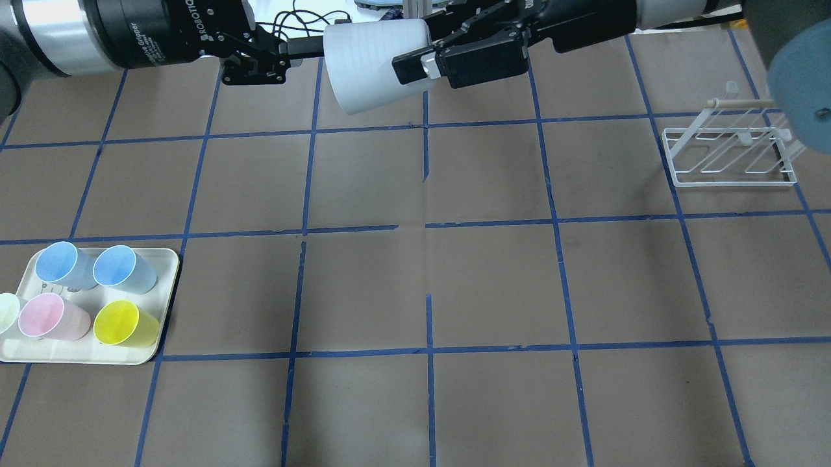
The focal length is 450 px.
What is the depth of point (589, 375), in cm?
75.4
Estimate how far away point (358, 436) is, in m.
0.737
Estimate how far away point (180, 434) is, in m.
0.749
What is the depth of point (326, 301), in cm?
83.2
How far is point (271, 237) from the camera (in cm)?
89.7
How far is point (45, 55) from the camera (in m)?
0.348
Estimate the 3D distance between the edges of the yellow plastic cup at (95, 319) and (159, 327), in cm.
9.8
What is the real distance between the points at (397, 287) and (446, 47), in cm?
55.2
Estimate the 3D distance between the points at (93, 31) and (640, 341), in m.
0.830
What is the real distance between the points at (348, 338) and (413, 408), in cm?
16.3
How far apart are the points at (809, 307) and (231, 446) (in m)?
1.003
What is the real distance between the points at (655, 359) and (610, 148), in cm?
42.5
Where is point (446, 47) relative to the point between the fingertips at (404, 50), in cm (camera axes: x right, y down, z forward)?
3.3, 1.9, -5.3
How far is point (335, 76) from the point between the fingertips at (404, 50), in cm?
6.7
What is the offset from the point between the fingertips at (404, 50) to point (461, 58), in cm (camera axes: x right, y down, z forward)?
4.2, 3.4, -7.2
